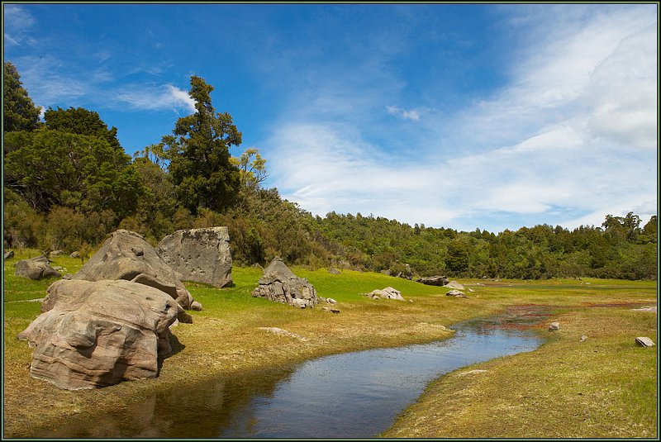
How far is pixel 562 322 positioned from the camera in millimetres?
36344

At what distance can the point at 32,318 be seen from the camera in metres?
20.2

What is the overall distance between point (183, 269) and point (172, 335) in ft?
65.6

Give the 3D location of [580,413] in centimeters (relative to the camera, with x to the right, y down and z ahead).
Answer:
(728, 561, 1139)

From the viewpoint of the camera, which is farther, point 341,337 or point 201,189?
point 201,189

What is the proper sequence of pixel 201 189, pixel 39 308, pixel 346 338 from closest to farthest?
pixel 39 308 < pixel 346 338 < pixel 201 189

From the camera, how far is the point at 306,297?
122 feet

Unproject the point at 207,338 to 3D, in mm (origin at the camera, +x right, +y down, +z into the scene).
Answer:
(-7062, 6753, 22516)

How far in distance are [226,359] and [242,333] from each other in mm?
5109

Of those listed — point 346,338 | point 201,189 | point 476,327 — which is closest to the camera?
point 346,338

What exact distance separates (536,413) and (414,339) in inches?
685

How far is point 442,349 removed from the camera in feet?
85.6

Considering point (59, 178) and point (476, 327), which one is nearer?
point (476, 327)

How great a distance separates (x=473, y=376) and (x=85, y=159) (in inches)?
2161

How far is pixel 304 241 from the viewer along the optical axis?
78750 millimetres

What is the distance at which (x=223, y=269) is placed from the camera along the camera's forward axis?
4016cm

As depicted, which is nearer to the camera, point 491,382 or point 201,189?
point 491,382

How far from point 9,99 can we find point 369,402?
81323 millimetres

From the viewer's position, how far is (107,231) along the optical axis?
51.8 metres

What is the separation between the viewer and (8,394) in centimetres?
1281

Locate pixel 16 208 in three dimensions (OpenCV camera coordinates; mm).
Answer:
(-37746, -1488, 46969)

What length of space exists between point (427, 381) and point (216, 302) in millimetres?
19597

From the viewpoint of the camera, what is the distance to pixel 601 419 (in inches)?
427
